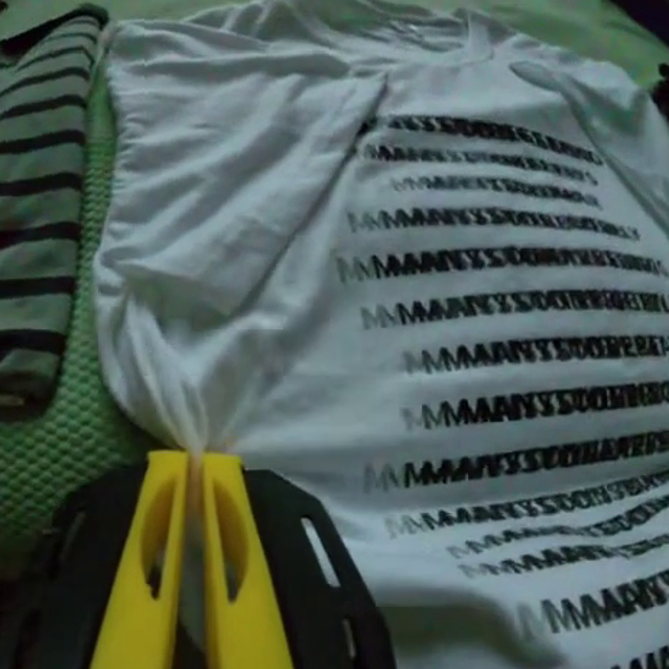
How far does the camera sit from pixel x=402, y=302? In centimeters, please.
about 24cm

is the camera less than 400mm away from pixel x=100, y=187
yes

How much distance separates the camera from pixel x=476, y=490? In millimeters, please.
about 205mm

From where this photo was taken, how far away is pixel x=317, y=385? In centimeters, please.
about 21cm

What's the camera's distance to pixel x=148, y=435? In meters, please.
about 0.19m

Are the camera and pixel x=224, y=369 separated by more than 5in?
yes

